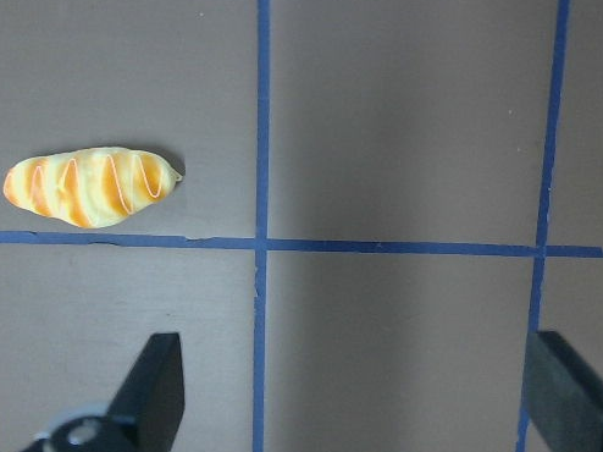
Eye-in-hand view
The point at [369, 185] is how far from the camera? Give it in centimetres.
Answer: Approx. 47.9 centimetres
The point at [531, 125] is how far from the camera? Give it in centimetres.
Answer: Approx. 46.9 centimetres
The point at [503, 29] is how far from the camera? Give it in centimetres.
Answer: Approx. 45.4 centimetres
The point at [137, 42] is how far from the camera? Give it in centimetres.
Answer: Approx. 45.4 centimetres
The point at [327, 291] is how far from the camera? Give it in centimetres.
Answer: Approx. 49.6 centimetres
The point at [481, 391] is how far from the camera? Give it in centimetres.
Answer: Approx. 51.7 centimetres
